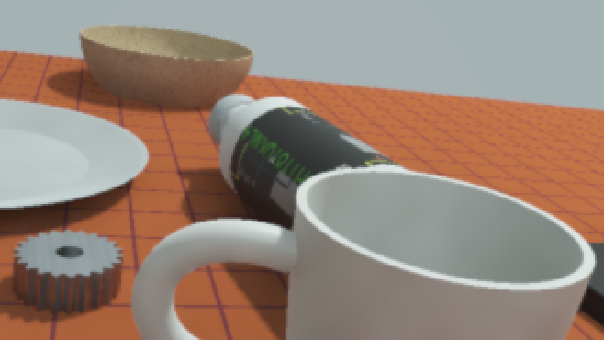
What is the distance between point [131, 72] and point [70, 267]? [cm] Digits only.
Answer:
26.8
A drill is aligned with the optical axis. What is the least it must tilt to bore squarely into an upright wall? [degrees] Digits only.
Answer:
18
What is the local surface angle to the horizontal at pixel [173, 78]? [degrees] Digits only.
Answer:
72
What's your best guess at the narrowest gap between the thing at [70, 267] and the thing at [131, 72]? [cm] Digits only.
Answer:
23.4
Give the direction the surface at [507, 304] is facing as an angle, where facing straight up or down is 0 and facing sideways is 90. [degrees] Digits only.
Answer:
87
